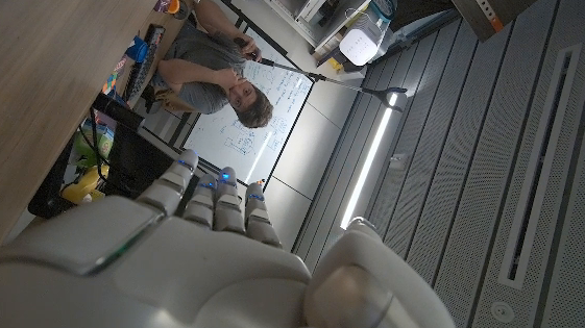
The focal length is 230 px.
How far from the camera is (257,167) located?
78.90 inches

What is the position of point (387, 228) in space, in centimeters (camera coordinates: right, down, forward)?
(65.1, 41.7, 160.3)

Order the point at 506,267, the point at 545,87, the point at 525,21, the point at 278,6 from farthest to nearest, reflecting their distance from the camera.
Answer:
the point at 278,6 → the point at 525,21 → the point at 545,87 → the point at 506,267

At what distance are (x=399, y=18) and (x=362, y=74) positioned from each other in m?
0.511

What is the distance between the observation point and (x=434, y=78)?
6.238 ft

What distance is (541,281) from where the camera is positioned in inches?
37.02

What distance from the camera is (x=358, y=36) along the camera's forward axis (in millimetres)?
1904

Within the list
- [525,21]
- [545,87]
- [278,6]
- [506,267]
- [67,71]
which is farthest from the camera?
[278,6]

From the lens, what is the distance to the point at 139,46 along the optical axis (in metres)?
0.679

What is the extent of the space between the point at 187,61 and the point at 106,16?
3.073 ft

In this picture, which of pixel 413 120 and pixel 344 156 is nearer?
pixel 413 120

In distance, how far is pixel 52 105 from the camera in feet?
0.930

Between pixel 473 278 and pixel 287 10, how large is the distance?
2261 mm

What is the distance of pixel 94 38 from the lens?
0.303 metres

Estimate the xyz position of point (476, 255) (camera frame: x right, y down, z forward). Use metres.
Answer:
(0.894, 0.418, 1.149)

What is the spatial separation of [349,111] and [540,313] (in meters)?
2.090

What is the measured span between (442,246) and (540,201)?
1.434 feet

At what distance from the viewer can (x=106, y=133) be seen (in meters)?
0.613

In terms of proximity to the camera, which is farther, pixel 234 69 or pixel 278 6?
pixel 278 6

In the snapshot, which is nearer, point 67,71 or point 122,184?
point 67,71

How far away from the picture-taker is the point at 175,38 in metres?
1.149

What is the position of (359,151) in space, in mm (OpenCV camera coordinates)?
(625, -103, 2226)

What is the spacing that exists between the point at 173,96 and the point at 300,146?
1.354 m
